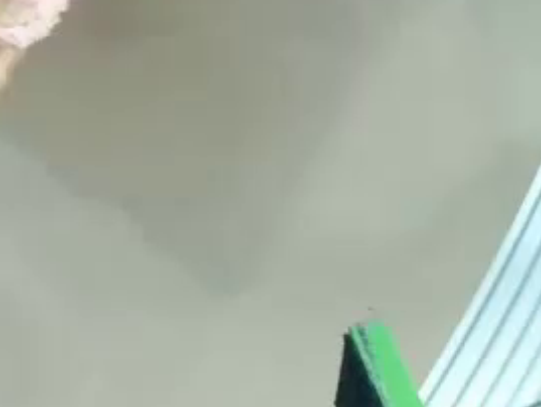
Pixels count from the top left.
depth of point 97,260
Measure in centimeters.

63.9cm

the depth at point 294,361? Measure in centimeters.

64.3cm

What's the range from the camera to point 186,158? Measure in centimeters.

66.2cm

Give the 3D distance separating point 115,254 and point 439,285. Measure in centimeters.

29.8cm

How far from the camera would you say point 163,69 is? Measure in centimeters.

67.4cm

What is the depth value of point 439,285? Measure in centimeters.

66.7cm

